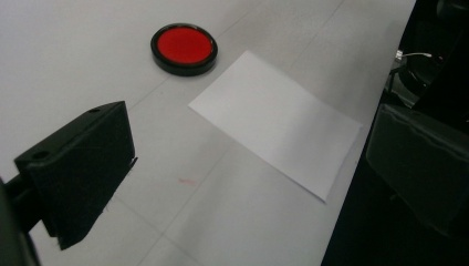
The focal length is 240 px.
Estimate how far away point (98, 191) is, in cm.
6.8
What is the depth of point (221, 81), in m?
0.25
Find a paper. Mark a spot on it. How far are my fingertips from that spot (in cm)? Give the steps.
Where the fingertips would meet: pixel (245, 122), depth: about 10.8 cm
Paper: pixel (279, 123), depth: about 23.7 cm
Forward = object depth - fingertip depth = 23.7 - 10.8 = 12.9 cm
Right of the fingertips: about 3.9 cm
Down from the fingertips: about -0.5 cm
Total distance = sqrt(forward^2 + right^2 + down^2) = sqrt(12.9^2 + 3.9^2 + (-0.5)^2) = 13.5 cm
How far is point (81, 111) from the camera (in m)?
0.20
